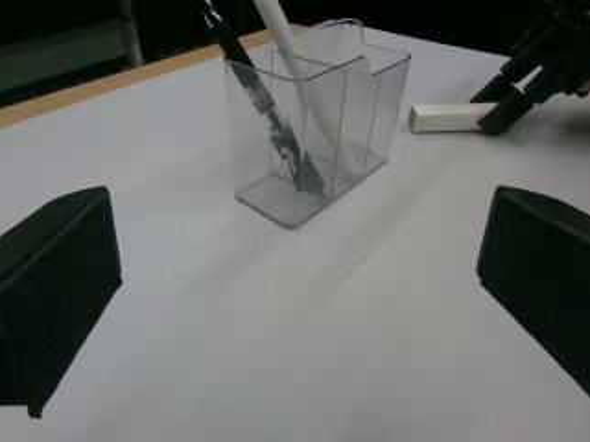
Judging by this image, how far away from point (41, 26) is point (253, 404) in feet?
6.775

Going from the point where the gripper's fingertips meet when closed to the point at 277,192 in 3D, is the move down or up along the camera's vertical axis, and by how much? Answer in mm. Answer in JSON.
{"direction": "up", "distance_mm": 21}

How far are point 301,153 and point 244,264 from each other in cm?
7.5

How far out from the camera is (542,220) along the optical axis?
7.8 cm

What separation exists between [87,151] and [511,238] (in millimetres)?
346

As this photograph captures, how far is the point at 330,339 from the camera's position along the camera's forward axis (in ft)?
0.677

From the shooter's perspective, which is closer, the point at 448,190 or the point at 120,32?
the point at 448,190

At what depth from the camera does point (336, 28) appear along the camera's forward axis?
11.85 inches

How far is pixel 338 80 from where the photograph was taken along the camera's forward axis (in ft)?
0.745

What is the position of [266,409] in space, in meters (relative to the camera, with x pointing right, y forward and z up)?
(-0.013, 0.177, -0.084)

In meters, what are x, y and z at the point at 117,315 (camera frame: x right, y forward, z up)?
(-0.097, 0.211, -0.052)

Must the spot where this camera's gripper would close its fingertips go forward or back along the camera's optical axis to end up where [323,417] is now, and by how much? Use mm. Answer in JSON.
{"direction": "forward", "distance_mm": 64}

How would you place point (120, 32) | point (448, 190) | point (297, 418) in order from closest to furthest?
1. point (297, 418)
2. point (448, 190)
3. point (120, 32)

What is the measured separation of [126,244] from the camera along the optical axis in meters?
0.254

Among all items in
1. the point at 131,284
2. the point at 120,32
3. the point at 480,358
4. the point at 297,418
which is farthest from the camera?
the point at 120,32

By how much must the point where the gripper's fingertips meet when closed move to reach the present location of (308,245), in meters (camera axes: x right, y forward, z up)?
(0.005, 0.147, -0.014)

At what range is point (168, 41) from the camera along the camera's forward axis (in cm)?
210.8

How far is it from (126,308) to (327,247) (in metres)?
0.126

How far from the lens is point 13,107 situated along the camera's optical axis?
445 millimetres

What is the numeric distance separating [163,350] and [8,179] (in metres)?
0.219

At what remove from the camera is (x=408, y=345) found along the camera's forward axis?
8.10 inches

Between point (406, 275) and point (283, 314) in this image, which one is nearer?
point (283, 314)

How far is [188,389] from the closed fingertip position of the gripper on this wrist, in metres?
0.116

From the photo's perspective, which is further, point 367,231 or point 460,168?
point 460,168

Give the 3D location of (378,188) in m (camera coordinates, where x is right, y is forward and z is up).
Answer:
(0.064, 0.311, 0.025)

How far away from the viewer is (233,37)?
0.742ft

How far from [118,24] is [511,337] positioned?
1.858 m
